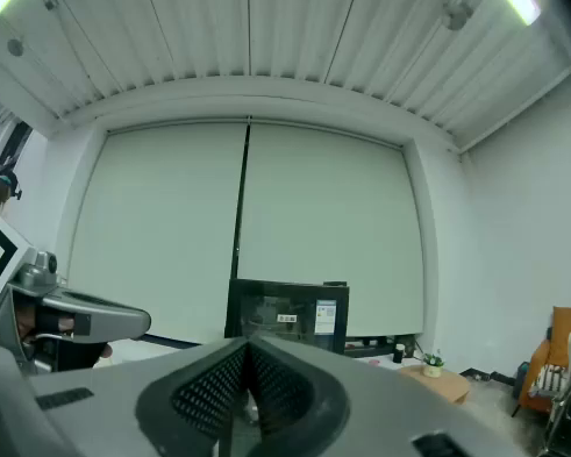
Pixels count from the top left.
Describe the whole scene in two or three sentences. The view looks past dark, textured gripper fingers into a white room with a ridged ceiling and two tall, pale window blinds. A black box with a glassy front stands in front of the blinds, with a small potted plant and an orange chair off to the right. At the left edge, a hand is holding a grey device.
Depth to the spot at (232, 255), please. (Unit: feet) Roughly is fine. ~4 feet
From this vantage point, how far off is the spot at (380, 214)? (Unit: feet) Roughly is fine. ~5 feet
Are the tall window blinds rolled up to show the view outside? No, the blinds are pulled down.
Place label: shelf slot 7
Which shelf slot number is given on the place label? The label gives shelf slot 7.
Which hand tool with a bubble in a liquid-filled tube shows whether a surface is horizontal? A spirit level
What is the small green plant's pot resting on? The pot is resting on a wooden table.
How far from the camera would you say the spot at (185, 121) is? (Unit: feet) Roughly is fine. ~5 feet
